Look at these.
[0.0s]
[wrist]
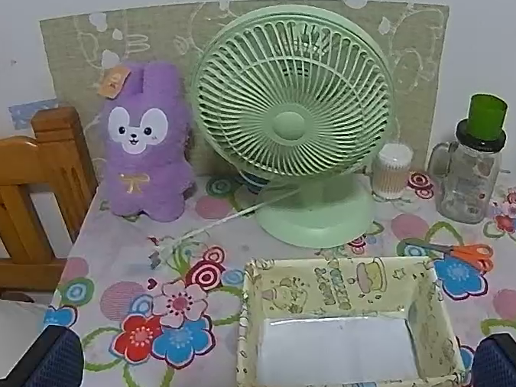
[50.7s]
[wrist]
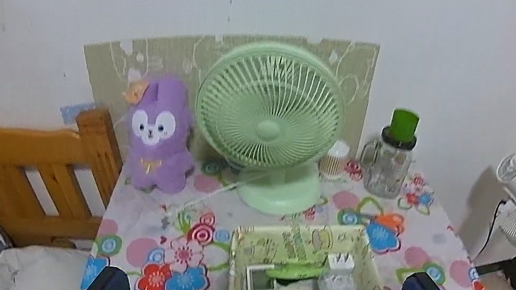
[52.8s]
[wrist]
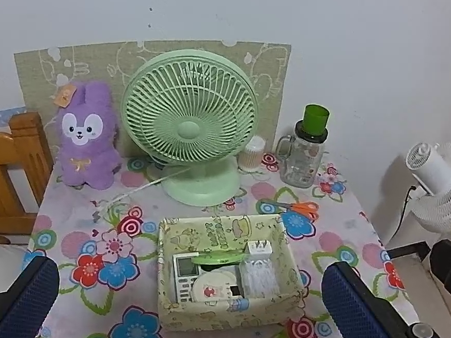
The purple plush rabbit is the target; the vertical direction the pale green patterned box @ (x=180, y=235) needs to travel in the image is up.
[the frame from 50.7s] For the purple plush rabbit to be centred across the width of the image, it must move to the right.
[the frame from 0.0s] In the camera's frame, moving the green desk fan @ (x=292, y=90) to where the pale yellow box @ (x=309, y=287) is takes 2.0 centimetres right, 20.0 centimetres down and 4.7 centimetres forward.
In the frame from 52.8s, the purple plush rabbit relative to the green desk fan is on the left.
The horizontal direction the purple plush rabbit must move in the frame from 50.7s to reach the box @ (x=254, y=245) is right.
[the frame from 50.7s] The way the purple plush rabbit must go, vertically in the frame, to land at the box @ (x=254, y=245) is down.
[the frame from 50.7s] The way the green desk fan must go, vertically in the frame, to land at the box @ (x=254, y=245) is down.
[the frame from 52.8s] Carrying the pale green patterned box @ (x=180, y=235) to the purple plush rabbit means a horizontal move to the left in the frame.
